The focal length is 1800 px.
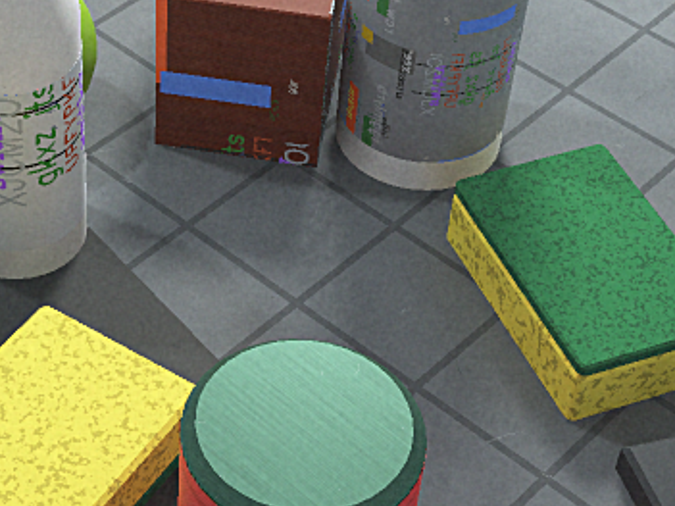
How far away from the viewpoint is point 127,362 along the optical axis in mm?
607

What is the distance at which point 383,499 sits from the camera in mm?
465

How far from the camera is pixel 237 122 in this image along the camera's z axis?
2.338ft

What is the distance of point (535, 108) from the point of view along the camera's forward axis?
29.94 inches
